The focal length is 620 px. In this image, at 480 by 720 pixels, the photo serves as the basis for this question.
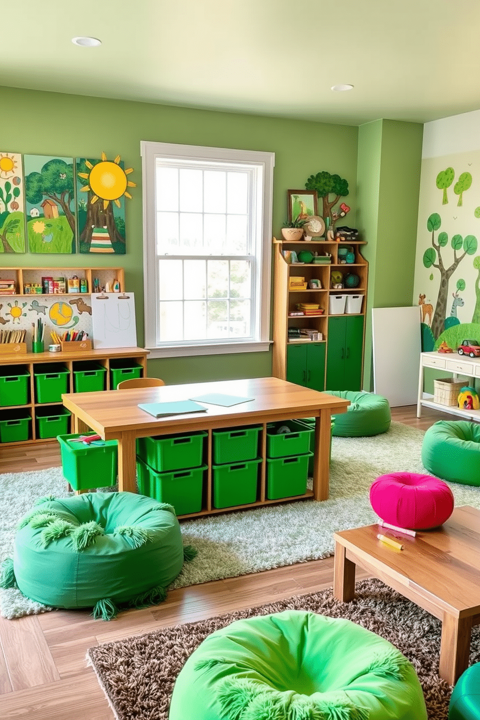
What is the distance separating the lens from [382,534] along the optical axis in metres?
2.64

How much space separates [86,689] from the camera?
2163mm

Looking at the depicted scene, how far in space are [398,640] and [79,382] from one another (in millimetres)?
3413

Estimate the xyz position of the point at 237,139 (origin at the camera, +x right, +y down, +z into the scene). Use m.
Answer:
(-0.02, -2.11, 5.96)

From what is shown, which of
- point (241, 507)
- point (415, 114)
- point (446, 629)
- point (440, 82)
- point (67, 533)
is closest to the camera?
point (446, 629)

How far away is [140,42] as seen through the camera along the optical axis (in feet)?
13.2

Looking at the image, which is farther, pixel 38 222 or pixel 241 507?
pixel 38 222

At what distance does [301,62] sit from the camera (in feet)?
14.4

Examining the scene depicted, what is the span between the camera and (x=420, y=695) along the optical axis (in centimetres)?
180

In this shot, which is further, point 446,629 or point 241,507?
point 241,507

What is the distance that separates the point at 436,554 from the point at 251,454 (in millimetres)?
1414

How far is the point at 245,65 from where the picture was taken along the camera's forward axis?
4.48 meters

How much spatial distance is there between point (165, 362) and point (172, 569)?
3.28 metres

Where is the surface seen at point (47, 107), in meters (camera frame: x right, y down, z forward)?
(-1.60, -2.10, 5.18)

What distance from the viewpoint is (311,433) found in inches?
162

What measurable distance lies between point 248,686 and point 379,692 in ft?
1.18

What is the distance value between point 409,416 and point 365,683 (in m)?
4.64

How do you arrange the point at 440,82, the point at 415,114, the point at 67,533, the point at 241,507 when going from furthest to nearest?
the point at 415,114
the point at 440,82
the point at 241,507
the point at 67,533

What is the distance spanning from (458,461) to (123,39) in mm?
3516

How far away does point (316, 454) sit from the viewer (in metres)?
3.92

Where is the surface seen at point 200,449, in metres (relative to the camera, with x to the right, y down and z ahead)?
(-0.22, 0.50, 3.51)

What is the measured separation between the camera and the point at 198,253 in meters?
6.02

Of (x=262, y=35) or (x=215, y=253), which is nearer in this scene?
(x=262, y=35)
